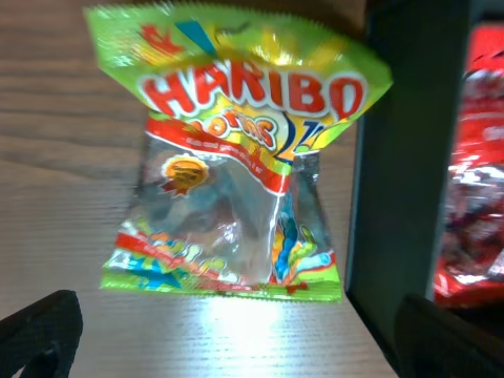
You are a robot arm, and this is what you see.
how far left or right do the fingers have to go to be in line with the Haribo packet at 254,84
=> 10 mm right
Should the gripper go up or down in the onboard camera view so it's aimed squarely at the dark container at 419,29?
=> up
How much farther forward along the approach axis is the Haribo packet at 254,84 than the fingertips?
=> 89 mm
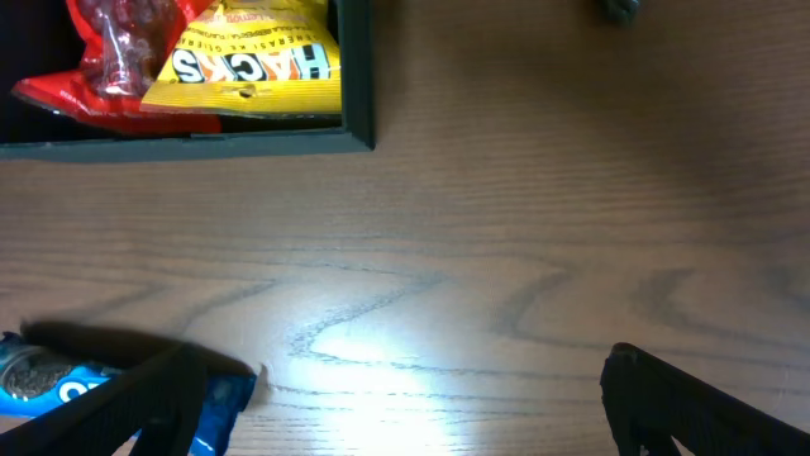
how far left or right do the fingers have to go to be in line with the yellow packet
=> 82 mm left
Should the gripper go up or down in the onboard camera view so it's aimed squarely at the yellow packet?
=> up
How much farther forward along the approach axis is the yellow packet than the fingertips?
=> 163 mm
